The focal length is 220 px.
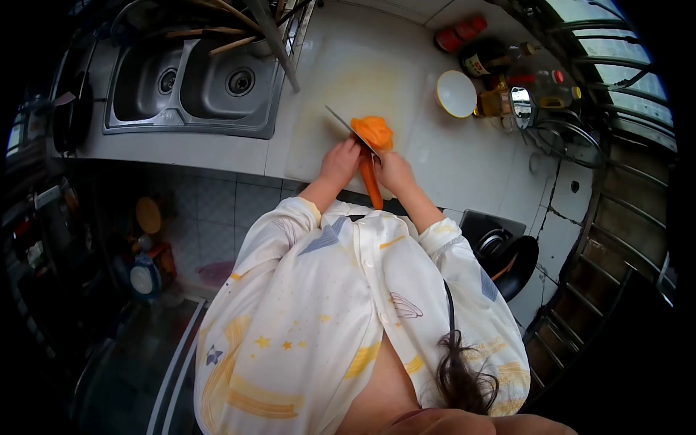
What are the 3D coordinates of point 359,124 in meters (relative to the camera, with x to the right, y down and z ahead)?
(0.036, -0.218, 0.498)

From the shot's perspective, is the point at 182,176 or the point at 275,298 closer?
the point at 275,298

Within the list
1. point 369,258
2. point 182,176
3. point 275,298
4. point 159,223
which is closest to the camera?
point 275,298

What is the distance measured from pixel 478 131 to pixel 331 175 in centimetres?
50.1

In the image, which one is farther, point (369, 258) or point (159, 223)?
point (159, 223)

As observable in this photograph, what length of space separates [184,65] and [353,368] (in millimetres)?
779

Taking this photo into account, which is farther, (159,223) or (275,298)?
(159,223)

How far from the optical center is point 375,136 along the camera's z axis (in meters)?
0.51

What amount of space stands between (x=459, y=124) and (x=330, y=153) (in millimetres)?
404

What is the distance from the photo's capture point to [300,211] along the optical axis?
1.156 ft

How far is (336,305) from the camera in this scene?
207 mm

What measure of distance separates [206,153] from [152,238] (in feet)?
3.60

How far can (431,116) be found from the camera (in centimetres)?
54.0

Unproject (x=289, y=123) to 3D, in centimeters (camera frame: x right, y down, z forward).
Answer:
(-13.7, -23.2, 51.3)

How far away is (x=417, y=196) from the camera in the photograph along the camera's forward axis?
1.406 ft

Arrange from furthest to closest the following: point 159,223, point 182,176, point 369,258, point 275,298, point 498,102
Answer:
point 182,176 → point 159,223 → point 498,102 → point 369,258 → point 275,298

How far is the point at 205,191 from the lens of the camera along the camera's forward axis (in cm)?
122.3

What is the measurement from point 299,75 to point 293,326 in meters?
0.54

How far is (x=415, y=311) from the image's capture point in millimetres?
228

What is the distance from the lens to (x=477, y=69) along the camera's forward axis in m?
0.44

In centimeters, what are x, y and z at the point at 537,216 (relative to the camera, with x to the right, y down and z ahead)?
(84.8, 0.4, 70.0)

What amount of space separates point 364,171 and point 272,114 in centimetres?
27.5

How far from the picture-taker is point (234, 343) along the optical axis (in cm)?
16.2
